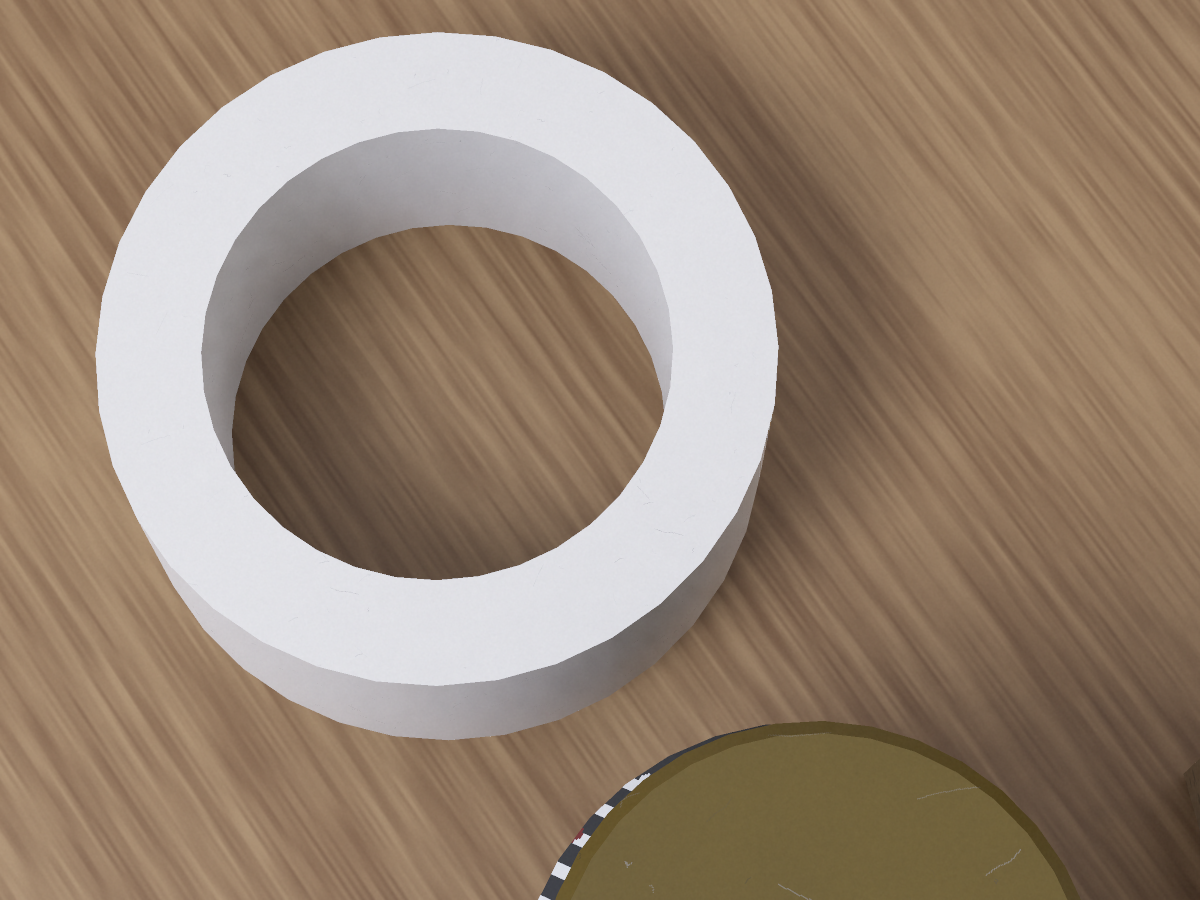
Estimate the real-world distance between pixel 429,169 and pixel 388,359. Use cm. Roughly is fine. 4 cm
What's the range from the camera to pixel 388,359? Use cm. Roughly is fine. 58 cm
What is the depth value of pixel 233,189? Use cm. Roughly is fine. 53 cm
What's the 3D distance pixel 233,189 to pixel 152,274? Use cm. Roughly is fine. 2 cm
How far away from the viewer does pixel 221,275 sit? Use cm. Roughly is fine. 53 cm
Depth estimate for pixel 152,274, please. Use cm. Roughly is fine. 53 cm
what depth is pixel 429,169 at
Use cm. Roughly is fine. 56 cm
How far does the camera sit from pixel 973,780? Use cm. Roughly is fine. 43 cm
